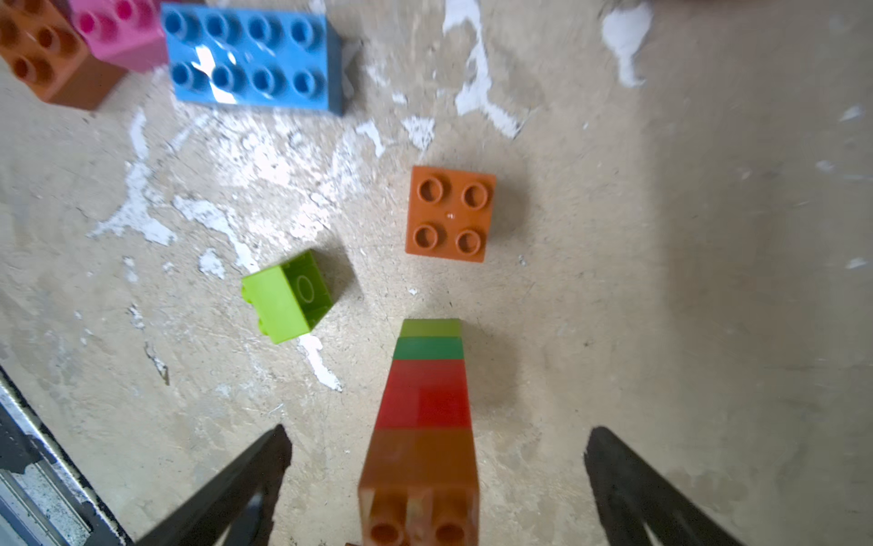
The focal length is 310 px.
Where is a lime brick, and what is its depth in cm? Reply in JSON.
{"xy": [416, 326], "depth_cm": 16.0}
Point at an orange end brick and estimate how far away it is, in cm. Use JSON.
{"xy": [450, 196], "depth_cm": 11.5}
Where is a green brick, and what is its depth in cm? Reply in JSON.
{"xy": [286, 290], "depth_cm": 13.4}
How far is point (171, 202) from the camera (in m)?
0.156
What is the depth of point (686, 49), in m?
0.135
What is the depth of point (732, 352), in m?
0.173
